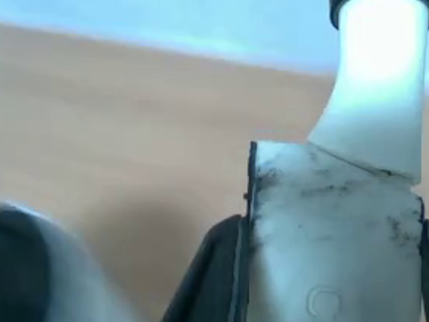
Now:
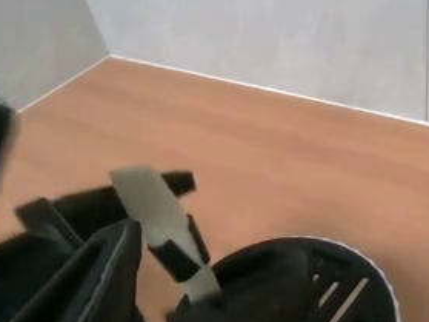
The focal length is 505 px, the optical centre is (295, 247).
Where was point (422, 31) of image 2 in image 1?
out of view
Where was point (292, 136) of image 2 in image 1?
[68, 85]
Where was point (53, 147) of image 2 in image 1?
out of view
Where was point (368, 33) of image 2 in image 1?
out of view
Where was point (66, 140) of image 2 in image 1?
out of view
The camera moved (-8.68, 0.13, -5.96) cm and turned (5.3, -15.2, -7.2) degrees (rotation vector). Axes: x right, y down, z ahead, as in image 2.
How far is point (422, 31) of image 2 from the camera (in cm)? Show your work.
Same point in image 1: out of view, so can't triangulate
Estimated depth ~ 63.7 cm
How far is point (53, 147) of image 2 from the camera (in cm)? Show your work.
Same point in image 1: out of view, so can't triangulate
Estimated depth ~ 94.4 cm
